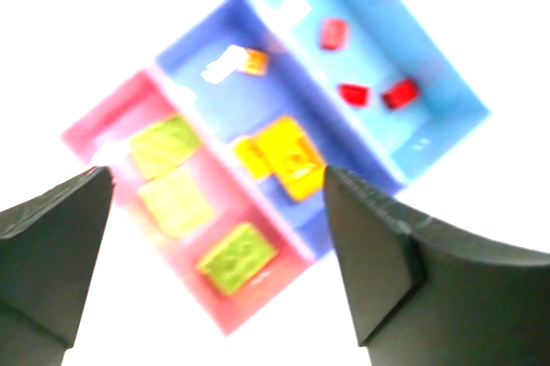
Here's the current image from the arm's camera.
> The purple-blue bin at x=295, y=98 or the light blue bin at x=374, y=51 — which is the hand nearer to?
The purple-blue bin.
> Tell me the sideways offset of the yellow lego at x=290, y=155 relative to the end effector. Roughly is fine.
Right 51 millimetres.
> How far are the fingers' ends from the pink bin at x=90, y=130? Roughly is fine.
169 millimetres.
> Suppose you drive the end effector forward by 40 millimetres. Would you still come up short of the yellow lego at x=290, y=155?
Yes.
